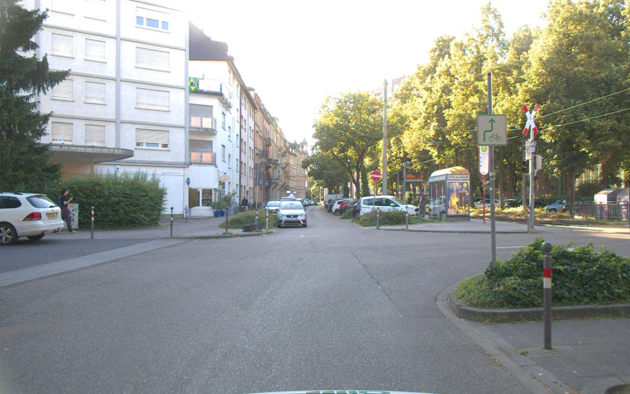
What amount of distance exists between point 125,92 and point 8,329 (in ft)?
117

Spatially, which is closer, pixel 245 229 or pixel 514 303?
pixel 514 303

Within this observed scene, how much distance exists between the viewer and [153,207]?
26911 mm

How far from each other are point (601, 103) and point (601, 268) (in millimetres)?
30643

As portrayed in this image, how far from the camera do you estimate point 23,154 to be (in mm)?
22641

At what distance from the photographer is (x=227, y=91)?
1981 inches

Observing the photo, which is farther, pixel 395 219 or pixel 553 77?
pixel 553 77

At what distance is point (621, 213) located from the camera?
29.1 meters

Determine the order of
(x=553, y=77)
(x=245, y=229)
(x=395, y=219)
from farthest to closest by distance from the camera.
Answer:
(x=553, y=77) → (x=395, y=219) → (x=245, y=229)

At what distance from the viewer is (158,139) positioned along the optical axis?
4078 centimetres

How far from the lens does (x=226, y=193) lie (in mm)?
52707

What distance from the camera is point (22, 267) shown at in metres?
11.4

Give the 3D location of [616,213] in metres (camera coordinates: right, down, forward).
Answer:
(16.75, 1.05, 29.92)

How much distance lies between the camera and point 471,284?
7.86 m

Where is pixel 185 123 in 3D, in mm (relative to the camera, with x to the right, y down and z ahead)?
(-10624, -5251, 41887)

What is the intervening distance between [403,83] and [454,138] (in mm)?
32606

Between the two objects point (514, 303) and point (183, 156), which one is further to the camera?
point (183, 156)

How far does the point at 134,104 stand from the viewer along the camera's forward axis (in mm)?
39646

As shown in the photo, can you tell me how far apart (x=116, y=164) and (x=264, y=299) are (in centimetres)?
3415

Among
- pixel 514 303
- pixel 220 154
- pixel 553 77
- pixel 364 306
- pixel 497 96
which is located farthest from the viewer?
pixel 220 154

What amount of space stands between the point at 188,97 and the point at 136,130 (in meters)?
4.86

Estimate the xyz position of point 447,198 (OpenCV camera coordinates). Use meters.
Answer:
(7.18, 0.23, 29.83)

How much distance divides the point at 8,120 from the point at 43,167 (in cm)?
214
